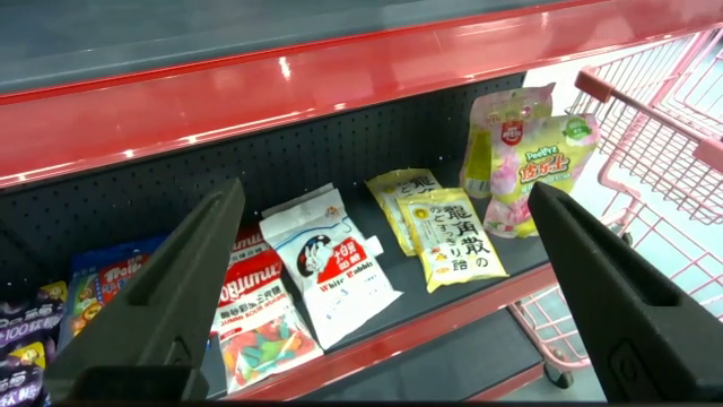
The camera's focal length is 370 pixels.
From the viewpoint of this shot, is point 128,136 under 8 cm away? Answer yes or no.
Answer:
no
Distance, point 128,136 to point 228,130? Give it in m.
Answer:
Measured in 3D, the distance from point 128,136 to point 228,130 is 0.049 m.
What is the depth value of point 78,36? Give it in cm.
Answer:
Point 78,36 lies at roughly 21.4 cm from the camera.
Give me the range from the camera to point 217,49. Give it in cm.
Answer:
The camera sees point 217,49 at a depth of 19.7 cm.
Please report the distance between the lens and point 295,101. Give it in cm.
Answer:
The distance from the camera to point 295,101 is 21.0 cm.
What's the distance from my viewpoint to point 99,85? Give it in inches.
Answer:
The range from the camera to point 99,85 is 7.0 in.
